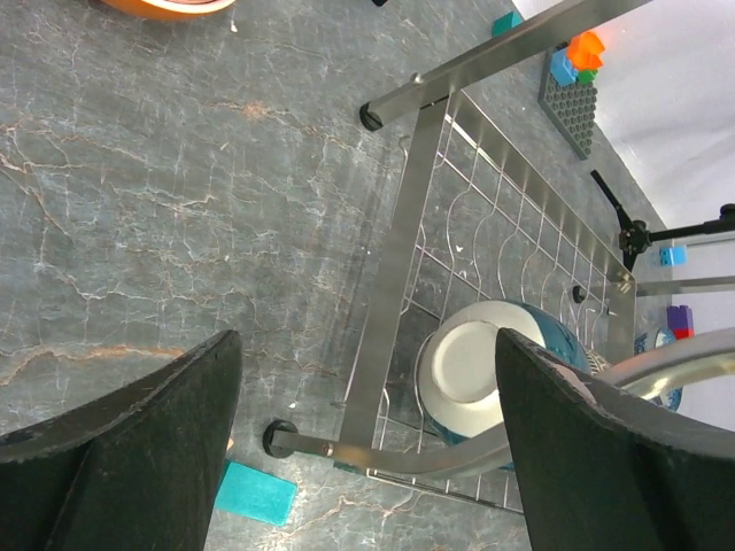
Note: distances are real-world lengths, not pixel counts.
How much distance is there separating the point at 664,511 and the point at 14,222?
278 millimetres

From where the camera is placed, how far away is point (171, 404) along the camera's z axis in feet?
0.314

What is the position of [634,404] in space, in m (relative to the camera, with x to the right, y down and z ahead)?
(0.048, 0.023, 0.089)

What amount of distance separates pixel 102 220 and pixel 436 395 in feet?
0.734

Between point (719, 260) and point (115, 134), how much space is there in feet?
3.317

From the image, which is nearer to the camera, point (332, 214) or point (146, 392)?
point (146, 392)

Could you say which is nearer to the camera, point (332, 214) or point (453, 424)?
point (453, 424)

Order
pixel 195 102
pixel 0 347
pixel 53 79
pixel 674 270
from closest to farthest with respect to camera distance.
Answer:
pixel 0 347 < pixel 53 79 < pixel 195 102 < pixel 674 270

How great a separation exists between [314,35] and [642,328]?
683mm

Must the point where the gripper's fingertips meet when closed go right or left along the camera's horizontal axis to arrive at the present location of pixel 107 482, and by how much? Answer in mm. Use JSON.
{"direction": "left", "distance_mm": 38}

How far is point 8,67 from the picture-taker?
244 mm

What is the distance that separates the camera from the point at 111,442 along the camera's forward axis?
0.075 metres

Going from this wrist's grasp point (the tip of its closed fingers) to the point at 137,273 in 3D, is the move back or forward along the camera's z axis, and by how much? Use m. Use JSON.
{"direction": "forward", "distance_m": 0.125}

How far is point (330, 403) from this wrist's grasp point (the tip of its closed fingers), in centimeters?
21.7

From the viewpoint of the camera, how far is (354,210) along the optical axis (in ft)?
1.273

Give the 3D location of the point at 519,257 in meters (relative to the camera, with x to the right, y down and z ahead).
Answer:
(0.169, -0.020, 0.547)

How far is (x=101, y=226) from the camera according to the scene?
0.866 feet

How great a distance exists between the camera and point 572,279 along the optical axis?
0.630 metres

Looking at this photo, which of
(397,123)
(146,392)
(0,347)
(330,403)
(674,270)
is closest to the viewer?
(146,392)

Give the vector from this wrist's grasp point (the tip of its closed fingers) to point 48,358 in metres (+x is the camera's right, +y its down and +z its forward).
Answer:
(-0.155, 0.022, 0.092)

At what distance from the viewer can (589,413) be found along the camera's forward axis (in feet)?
0.275

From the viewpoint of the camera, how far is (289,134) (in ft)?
1.163

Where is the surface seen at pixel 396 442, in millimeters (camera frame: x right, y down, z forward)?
(23, 132, 391)

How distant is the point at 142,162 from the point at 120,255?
0.056 metres

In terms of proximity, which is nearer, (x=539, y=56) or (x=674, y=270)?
(x=539, y=56)

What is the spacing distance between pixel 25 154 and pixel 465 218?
0.360 m

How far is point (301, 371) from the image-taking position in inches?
13.35
